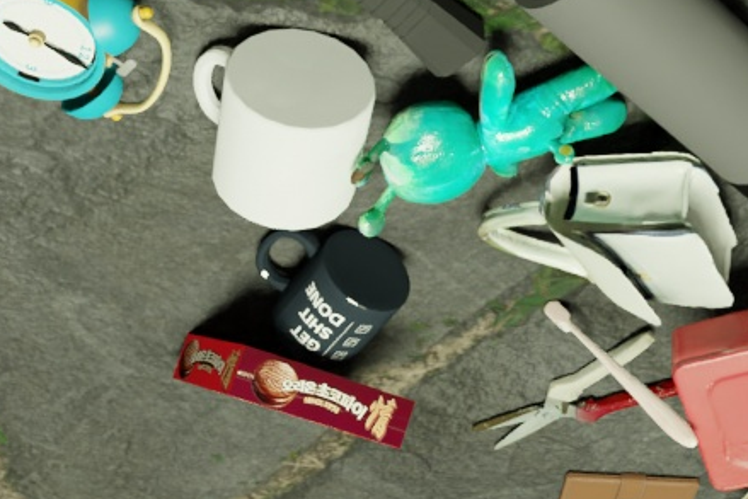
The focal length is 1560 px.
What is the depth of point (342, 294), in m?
1.089
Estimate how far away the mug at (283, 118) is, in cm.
98.8
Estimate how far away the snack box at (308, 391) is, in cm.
116.1
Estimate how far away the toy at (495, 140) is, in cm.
101.0
